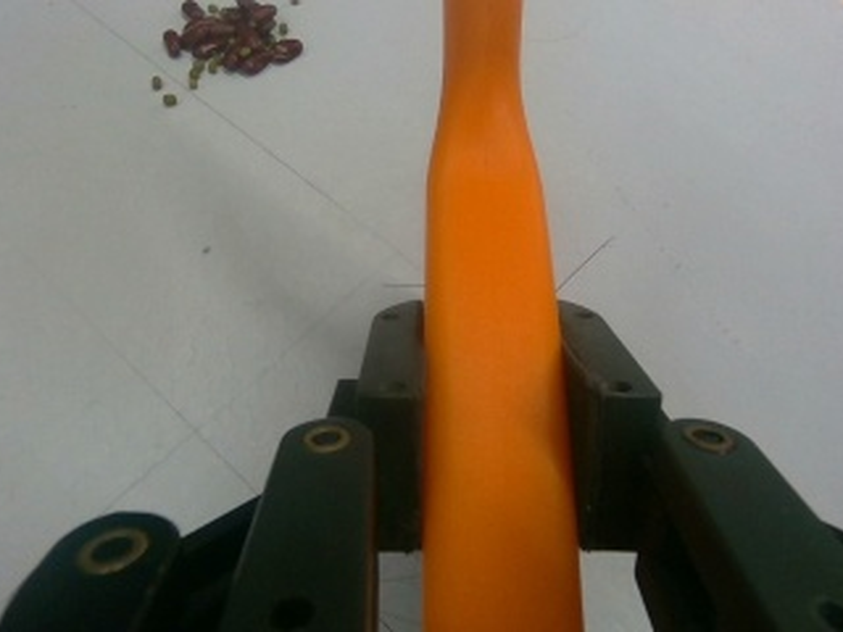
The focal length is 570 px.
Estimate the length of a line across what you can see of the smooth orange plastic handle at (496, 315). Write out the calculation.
Real size ≈ 2.1 cm
Opposite edges: (428, 315), (557, 315)
Size in the image = 557 - 428 = 129 px
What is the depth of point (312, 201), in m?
0.22
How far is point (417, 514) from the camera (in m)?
0.08
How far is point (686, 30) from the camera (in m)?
0.29
